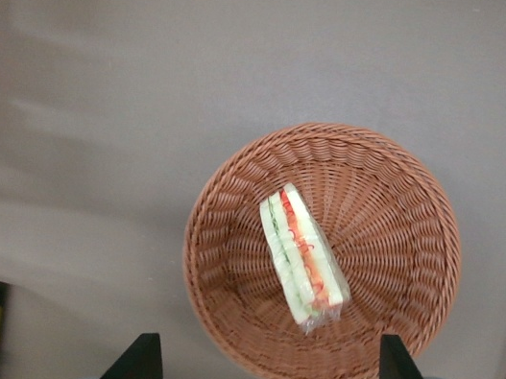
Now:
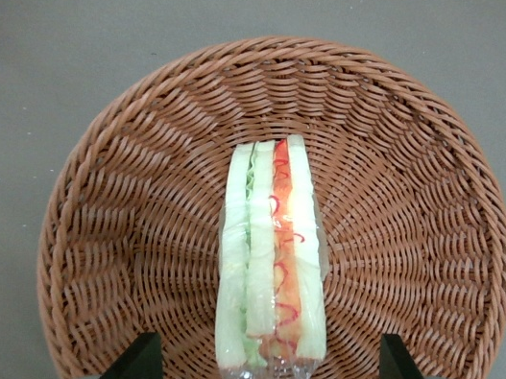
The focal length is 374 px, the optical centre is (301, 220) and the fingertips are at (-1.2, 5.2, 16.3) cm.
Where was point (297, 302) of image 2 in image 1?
[321, 280]
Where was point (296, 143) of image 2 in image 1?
[291, 189]
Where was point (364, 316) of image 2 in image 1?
[373, 281]
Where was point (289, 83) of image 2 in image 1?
[305, 148]
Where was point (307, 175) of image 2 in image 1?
[306, 207]
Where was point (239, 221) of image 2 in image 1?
[279, 251]
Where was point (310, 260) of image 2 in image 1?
[321, 256]
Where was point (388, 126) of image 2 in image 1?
[372, 162]
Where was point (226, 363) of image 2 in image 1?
[299, 320]
